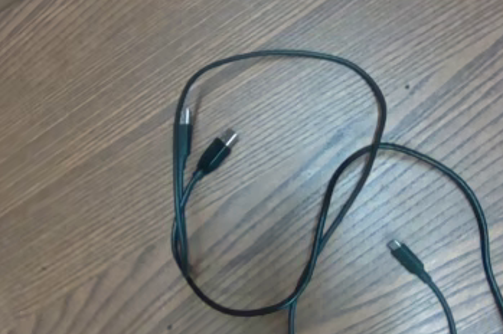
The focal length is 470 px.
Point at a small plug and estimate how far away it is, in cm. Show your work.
Position in the image: (216, 151)
Edges: (201, 171), (234, 131)
Apparent size = sqrt((234 - 201)**2 + (171 - 131)**2) = 52 px
Physical size ~ 4.2 cm
Depth = focal length * physical size / apparent size = 470 * 4.2 / 52 = 38.0 cm
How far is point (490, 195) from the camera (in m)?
0.35
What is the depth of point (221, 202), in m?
0.38
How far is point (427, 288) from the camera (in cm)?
35.2
